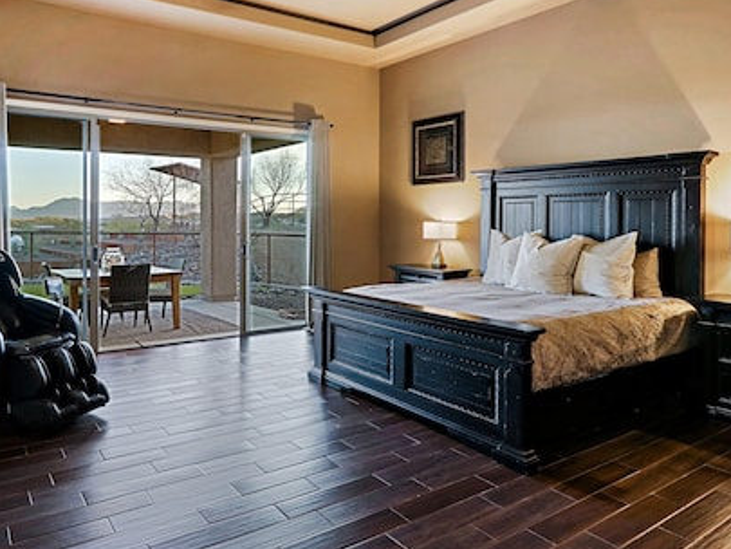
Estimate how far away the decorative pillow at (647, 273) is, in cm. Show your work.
Edge pixels: (645, 249), (648, 298)
True span ≈ 35.4 cm
Span in the image = √((648 − 645)² + (298 − 249)²) = 49 px
Focal length ≈ 560 px
Depth = focal length × true span ÷ span in the image = 560 × 35.4 ÷ 49 = 404.6 cm
